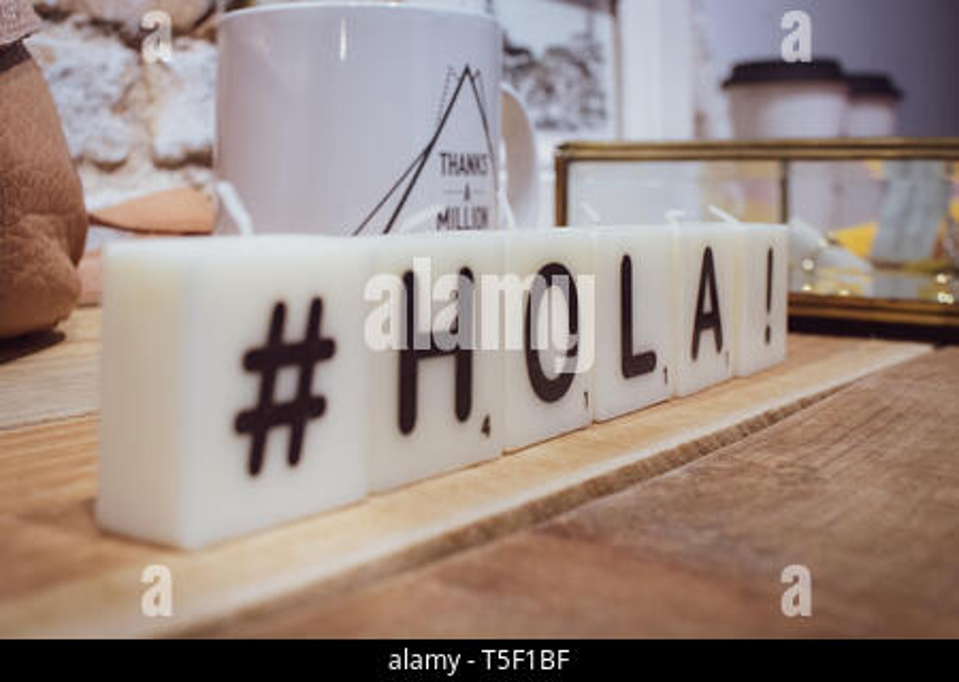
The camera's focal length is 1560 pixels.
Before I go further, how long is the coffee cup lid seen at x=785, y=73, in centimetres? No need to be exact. 7 cm
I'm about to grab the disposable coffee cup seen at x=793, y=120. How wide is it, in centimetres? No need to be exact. 7 cm
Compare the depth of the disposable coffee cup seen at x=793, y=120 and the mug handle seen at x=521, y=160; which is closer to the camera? the mug handle
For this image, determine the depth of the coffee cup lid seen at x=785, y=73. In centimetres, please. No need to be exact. 99 cm
